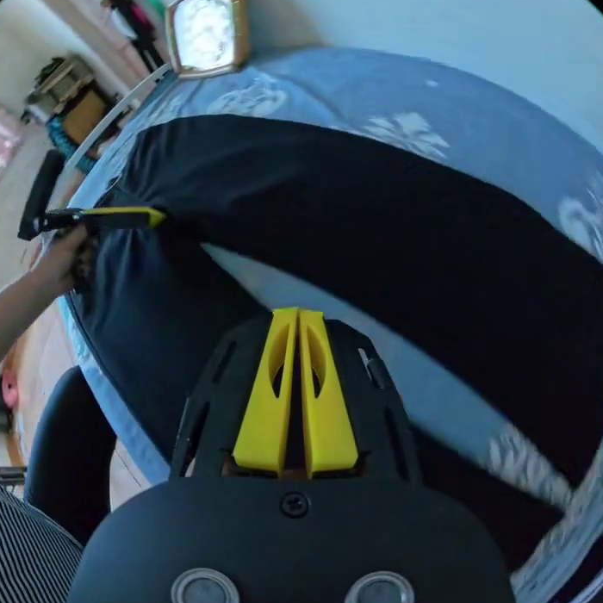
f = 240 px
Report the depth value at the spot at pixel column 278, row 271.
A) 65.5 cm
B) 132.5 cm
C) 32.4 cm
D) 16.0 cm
C
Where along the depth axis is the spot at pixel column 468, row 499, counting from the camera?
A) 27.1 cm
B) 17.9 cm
B
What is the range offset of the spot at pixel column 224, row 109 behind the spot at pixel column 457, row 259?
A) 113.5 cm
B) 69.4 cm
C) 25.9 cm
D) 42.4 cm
C
